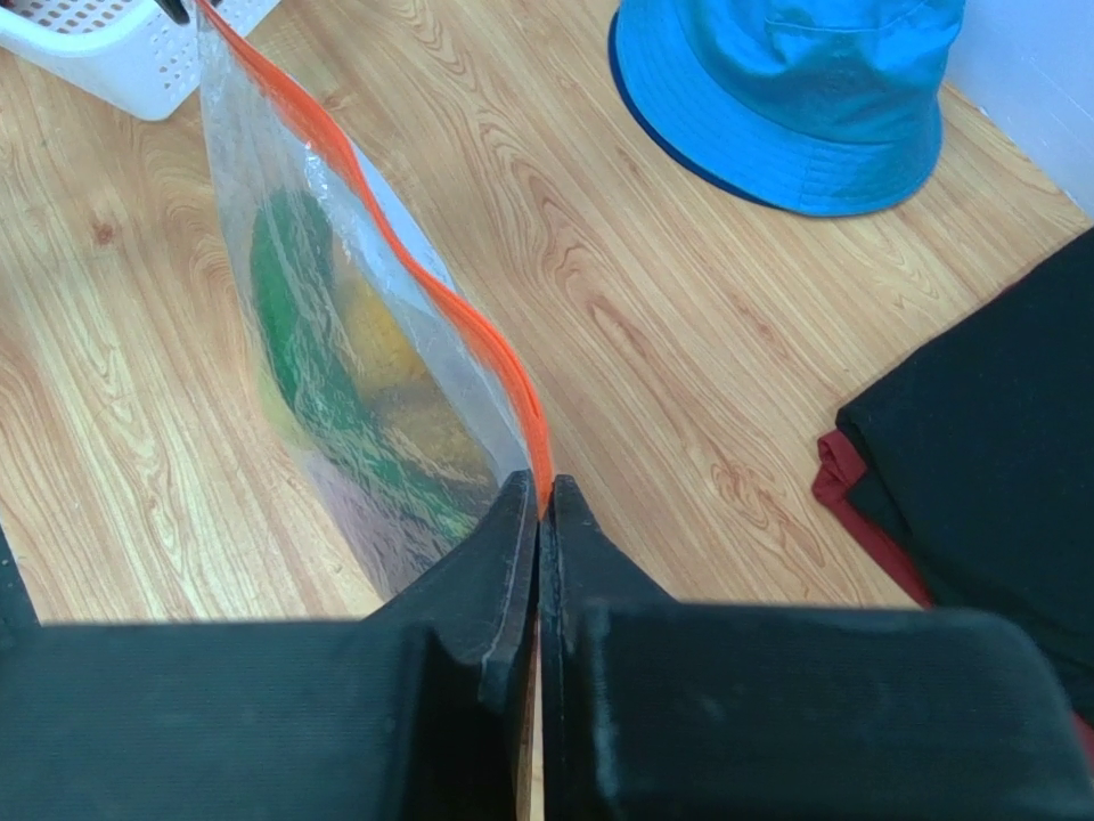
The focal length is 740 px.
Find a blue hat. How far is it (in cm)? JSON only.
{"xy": [777, 89], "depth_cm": 45.5}
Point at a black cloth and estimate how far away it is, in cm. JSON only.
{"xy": [1066, 435], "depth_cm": 40.9}
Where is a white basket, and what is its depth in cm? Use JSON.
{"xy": [108, 43], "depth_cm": 39.3}
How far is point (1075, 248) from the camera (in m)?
0.457
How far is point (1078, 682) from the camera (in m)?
0.367
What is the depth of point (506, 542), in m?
0.108
